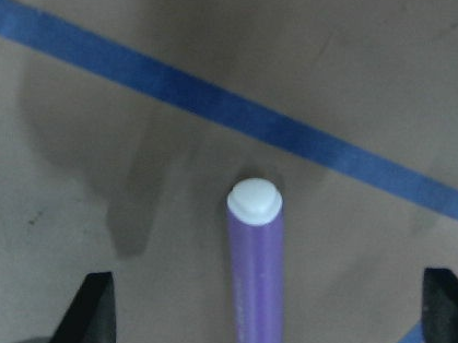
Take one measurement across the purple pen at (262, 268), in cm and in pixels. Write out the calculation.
Real span ≈ 1.5 cm
Endpoints: (232, 268), (282, 268)
Span in the image = 282 - 232 = 50 px
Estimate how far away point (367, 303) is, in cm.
18.0
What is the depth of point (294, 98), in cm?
13.4
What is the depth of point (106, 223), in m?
0.148
